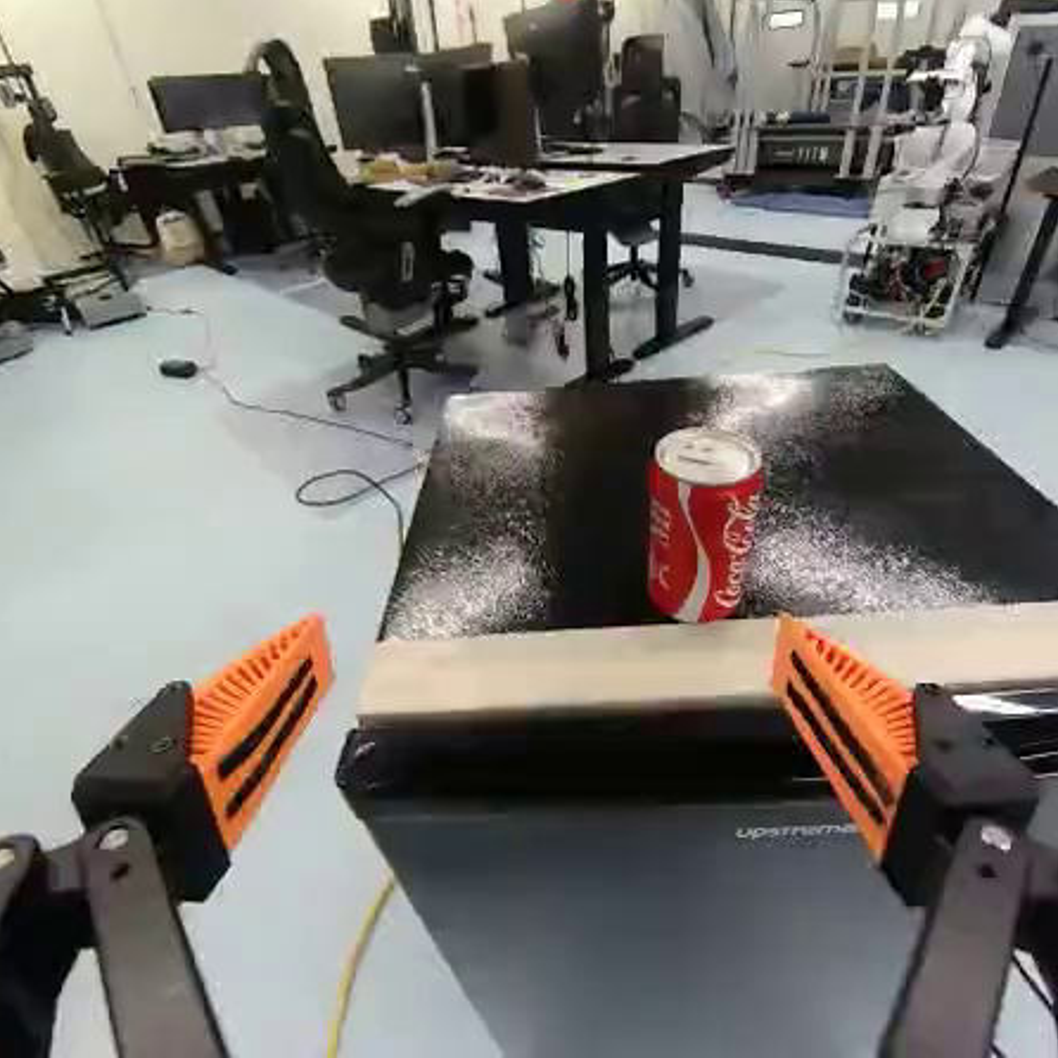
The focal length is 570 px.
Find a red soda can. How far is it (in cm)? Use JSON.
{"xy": [705, 530], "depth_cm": 29.6}
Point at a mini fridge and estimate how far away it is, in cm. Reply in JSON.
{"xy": [646, 914], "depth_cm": 37.1}
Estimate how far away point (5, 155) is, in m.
4.24
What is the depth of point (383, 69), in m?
2.32
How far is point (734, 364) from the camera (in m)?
2.56
